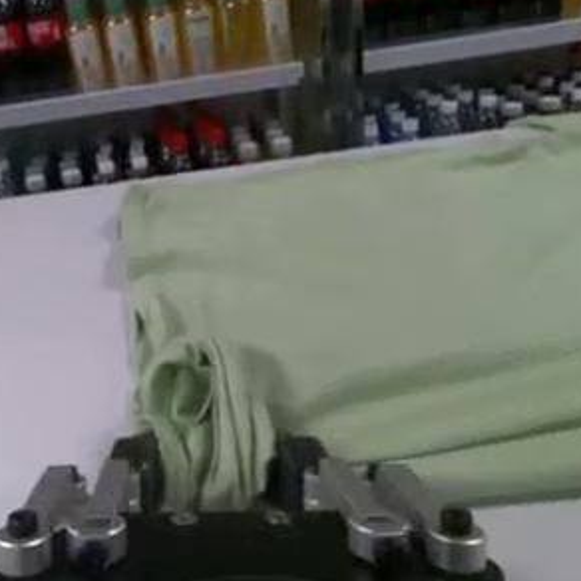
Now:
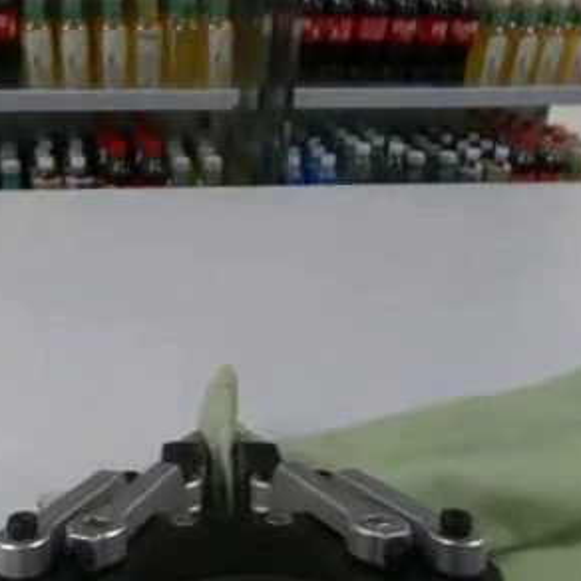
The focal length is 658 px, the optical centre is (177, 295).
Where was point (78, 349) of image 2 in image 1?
[85, 374]
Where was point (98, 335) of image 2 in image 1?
[111, 354]
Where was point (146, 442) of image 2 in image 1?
hidden
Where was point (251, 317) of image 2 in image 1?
[306, 312]
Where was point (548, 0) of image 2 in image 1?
out of view
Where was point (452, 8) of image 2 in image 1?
out of view
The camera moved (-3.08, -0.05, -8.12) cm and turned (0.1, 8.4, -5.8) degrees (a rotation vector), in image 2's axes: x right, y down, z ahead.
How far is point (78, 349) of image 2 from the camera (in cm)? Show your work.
Same point in image 1: (85, 374)
Lens distortion: small
Without the rotation = (85, 374) rotated by (-0.1, -8.4, 5.8) degrees = (-24, 363)
Shift in x = -24 − 78 = -102 px
Pixels from centre = -24 − 177 = -201 px
Depth = (focal length × move right − pixels from centre × move ahead) ÷ shift = (658 × (-3.08) − (-201) × (-8.12)) ÷ (-102) = (-2026.64 − 1632.12) ÷ (-102) = -3658.76 ÷ (-102) = 35.9 cm
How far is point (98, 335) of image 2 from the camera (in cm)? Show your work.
Same point in image 1: (111, 354)
Lens distortion: small
Without the rotation = (111, 354) rotated by (-0.1, -8.4, 5.8) degrees = (6, 345)
Shift in x = 6 − 98 = -92 px
Pixels from centre = 6 − 177 = -171 px
Depth = (focal length × move right − pixels from centre × move ahead) ÷ shift = (658 × (-3.08) − (-171) × (-8.12)) ÷ (-92) = (-2026.64 − 1388.52) ÷ (-92) = -3415.16 ÷ (-92) = 37.1 cm
